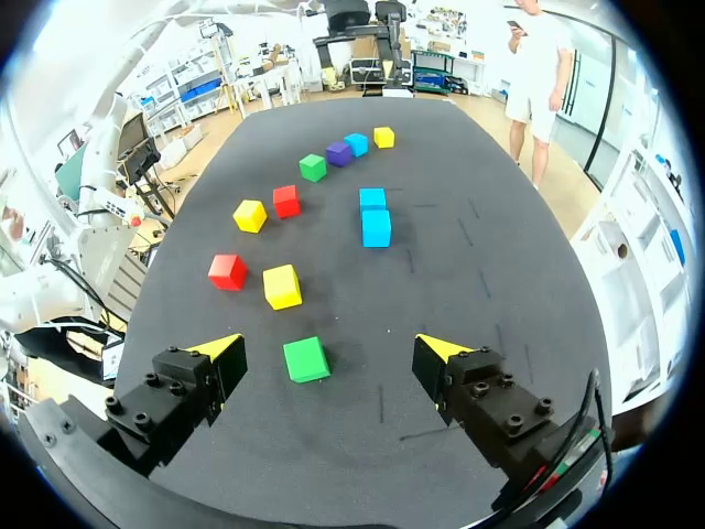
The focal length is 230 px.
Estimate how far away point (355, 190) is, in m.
0.329
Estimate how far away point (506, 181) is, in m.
0.324
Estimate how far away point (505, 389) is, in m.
0.049
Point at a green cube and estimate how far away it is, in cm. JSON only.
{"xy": [304, 355], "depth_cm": 17.1}
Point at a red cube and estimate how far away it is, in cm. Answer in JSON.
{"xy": [228, 269], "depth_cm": 22.8}
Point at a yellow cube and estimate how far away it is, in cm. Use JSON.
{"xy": [282, 292], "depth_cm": 20.7}
